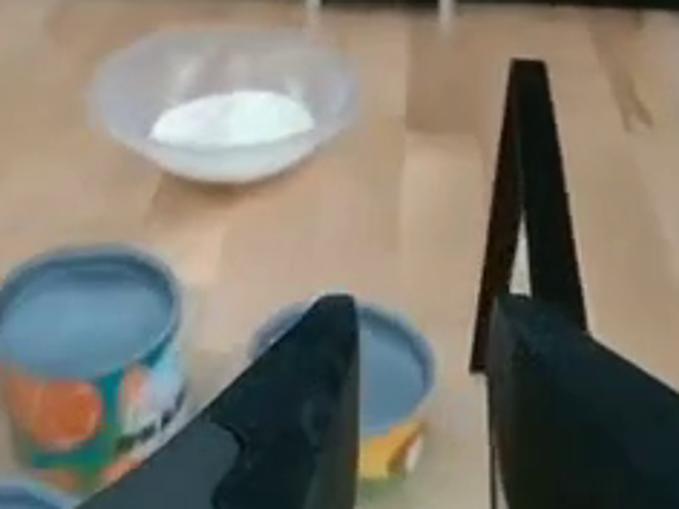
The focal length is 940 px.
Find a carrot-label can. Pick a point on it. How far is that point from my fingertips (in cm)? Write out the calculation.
Where the fingertips would meet: at (420, 330), depth ≈ 11.0 cm
Carrot-label can: at (79, 320), depth ≈ 31.6 cm
Forward = object depth - fingertip depth = 31.6 - 11.0 = 20.6 cm
Right of the fingertips ≈ -9.7 cm
Down from the fingertips ≈ 3.3 cm
Distance = sqrt(forward^2 + right^2 + down^2) = sqrt(20.6^2 + (-9.7)^2 + 3.3^2) = 23.0 cm
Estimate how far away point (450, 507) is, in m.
0.320
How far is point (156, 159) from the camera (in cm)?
53.2
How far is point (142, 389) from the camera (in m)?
0.304
